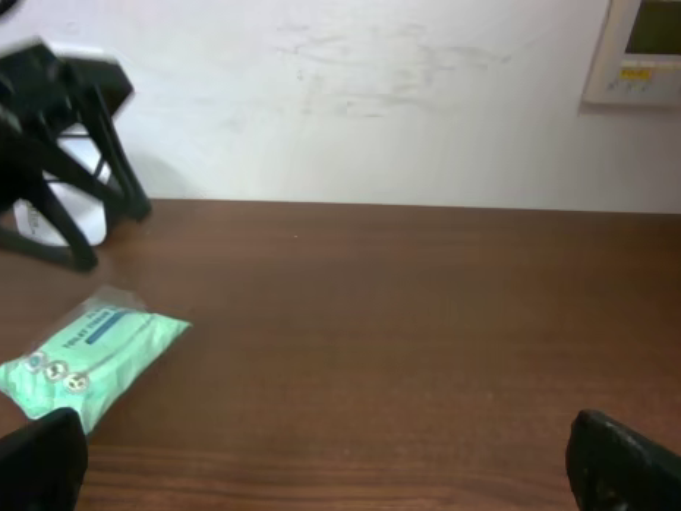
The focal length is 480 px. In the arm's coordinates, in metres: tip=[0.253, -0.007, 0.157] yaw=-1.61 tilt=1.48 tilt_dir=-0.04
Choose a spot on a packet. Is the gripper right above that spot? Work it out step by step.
Packet: at (87, 352)
Going straight down, the gripper lands: below the picture
Error right in the picture ≈ -0.146 m
Error up in the picture ≈ 0.166 m
Picture right, in the arm's axes = (cos(yaw), sin(yaw)) = (cos(-1.61), sin(-1.61)) = (-0.039, -0.999)
Picture up, in the arm's axes = (-sin(yaw), cos(yaw)) = (0.999, -0.039)
Move = error right × picture right + error up × picture up = -0.146 × (-0.039, -0.999) + 0.166 × (0.999, -0.039) = (0.172, 0.139) m
Target = tip + move = (0.253, -0.007) + (0.172, 0.139) = (0.425, 0.132) m
Distance to move = √(0.172² + 0.139²) = 0.221 m
Lined up (within 0.02 m)? 0.221 ≥ 0.02, so no
